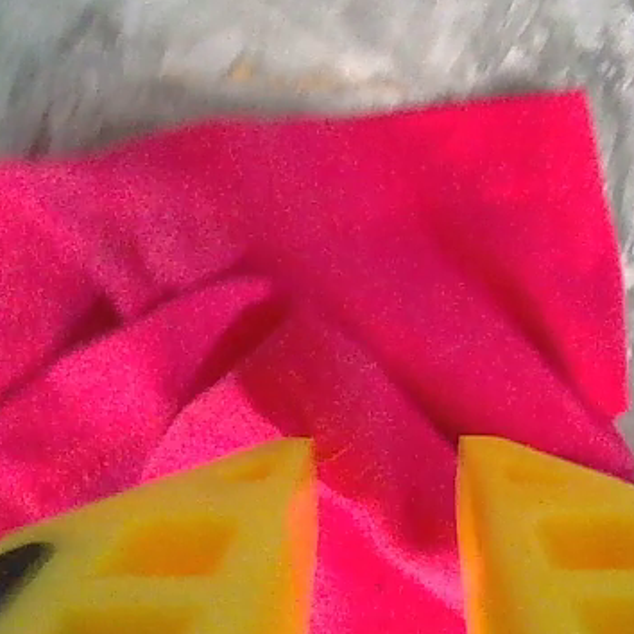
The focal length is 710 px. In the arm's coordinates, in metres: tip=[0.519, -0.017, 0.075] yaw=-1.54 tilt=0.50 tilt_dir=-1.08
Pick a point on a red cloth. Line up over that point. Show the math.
Red cloth: at (385, 287)
Spot straight below the gripper: (309, 386)
Offset right in the image ≈ 0.017 m
Offset up in the image ≈ 0.013 m
Image right, in the arm's axes = (cos(yaw), sin(yaw)) = (cos(-1.54), sin(-1.54)) = (0.031, -1.000)
Image up, in the arm's axes = (-sin(yaw), cos(yaw)) = (1.000, 0.031)
Move = offset right * image right + offset up * image up = 0.017 * (0.031, -1.000) + 0.013 * (1.000, 0.031) = (0.014, -0.017) m
New position = tip + move = (0.519, -0.017) + (0.014, -0.017) = (0.533, -0.034) m
Length of the move = sqrt(0.014^2 + (-0.017)^2) = 0.022 m
Lined up already (within 0.02 m)? 0.022 >= 0.02, so no
